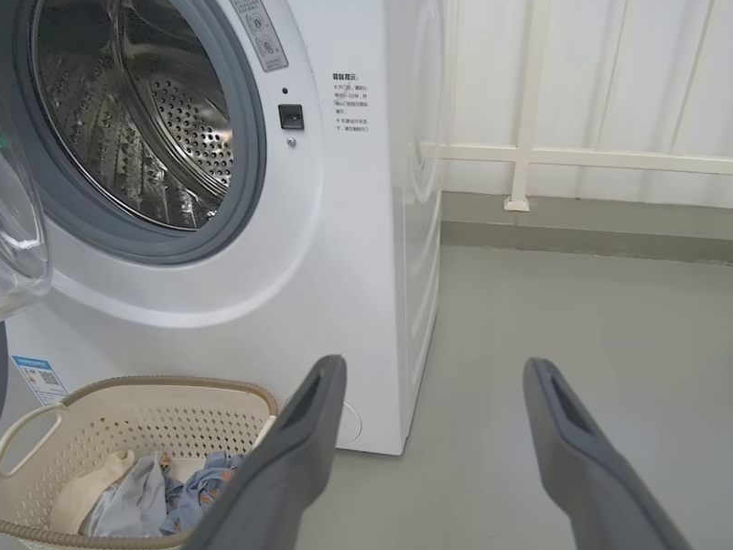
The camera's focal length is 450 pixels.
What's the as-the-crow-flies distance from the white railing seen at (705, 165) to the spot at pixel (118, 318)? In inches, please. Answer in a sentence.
A string stretched from the white railing seen at (705, 165) to the spot at pixel (118, 318) would measure 50.6 inches.

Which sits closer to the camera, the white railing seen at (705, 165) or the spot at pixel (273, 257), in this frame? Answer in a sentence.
In the comparison between the white railing seen at (705, 165) and the spot at pixel (273, 257), the closer to the camera is the spot at pixel (273, 257).

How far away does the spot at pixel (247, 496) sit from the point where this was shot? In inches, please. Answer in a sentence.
The spot at pixel (247, 496) lies at roughly 2.7 inches from the camera.

